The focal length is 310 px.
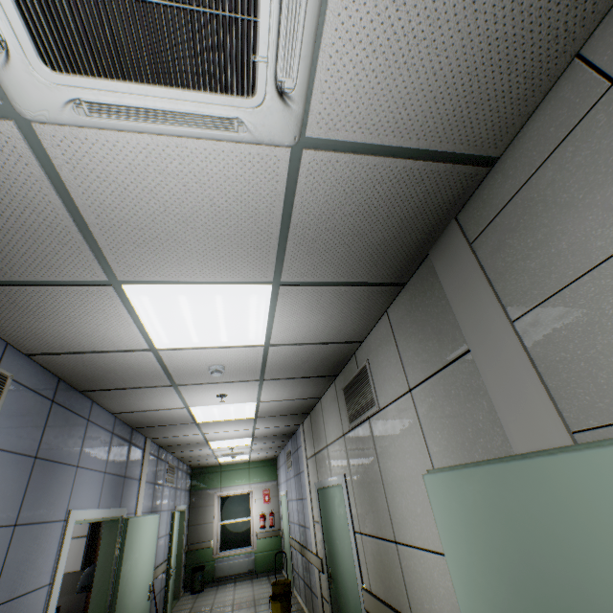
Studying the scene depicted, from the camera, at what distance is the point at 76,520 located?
3.29m

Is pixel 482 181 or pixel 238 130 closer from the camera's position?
pixel 238 130

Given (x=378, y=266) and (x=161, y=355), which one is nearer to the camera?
(x=378, y=266)

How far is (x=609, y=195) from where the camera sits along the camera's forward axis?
105 cm

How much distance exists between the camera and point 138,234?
5.24 feet

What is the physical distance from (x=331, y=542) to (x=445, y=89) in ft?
17.3

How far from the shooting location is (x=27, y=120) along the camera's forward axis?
1106 millimetres

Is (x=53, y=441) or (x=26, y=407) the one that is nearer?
(x=26, y=407)

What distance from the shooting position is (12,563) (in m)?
2.39

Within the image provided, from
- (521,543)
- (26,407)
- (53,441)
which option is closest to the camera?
(521,543)

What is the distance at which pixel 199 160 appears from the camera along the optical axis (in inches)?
51.1

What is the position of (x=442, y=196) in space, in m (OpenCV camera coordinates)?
(0.73, -0.58, 1.63)

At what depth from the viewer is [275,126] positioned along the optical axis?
1.17 m

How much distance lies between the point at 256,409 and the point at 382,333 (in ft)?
10.1

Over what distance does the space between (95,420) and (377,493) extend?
341cm

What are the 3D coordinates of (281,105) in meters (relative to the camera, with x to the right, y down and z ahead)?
(-0.09, -0.72, 1.11)

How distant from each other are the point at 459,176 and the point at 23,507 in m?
3.97

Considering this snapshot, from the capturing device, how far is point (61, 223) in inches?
58.4

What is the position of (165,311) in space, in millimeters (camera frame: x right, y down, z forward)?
(-1033, 39, 2240)

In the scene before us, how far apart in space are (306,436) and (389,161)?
18.4ft

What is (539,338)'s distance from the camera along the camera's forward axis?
1.30 m

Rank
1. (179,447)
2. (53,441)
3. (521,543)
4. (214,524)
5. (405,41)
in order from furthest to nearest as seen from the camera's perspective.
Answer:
(214,524) → (179,447) → (53,441) → (521,543) → (405,41)

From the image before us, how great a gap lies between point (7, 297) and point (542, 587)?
3.01 m
